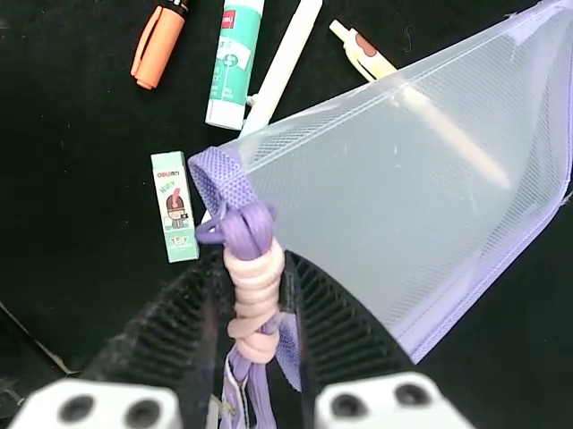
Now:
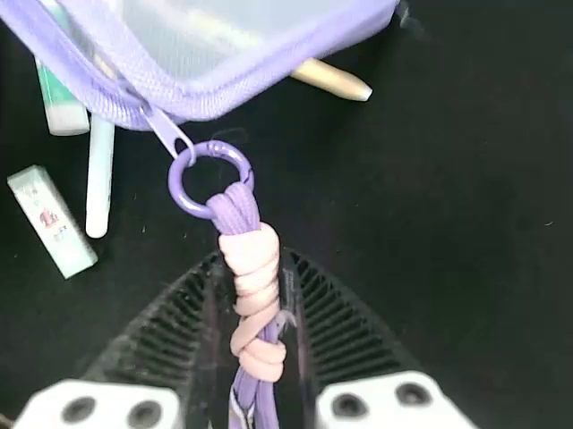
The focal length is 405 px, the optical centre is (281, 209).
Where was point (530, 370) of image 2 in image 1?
out of view
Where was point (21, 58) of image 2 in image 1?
[200, 40]
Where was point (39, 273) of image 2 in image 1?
[144, 247]
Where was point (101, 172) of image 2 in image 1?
hidden
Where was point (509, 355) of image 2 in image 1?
out of view
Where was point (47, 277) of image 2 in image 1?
[149, 253]
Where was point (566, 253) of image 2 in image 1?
out of view
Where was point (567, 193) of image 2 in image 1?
out of view
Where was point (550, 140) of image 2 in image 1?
out of view
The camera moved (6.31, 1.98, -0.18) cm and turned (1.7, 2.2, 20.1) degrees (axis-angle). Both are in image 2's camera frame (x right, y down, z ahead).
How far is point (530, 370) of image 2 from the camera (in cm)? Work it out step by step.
Same point in image 1: out of view, so can't triangulate
Depth by eye ≈ 29.6 cm
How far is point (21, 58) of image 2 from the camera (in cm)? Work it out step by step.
Same point in image 1: (200, 40)
Lens distortion: small
With the camera's turn undone = (200, 40) rotated by (-1.7, -2.2, -20.1) degrees = (134, 93)
Shift in x = 134 − 21 = 113 px
Pixels from centre = 134 − 281 = -147 px
Depth = (focal length × move right − pixels from centre × move ahead) / shift = (405 × 6.31 − (-147) × (-0.18)) / 113 = (2555.55 − 26.46) / 113 = 2529.09 / 113 = 22.4 cm
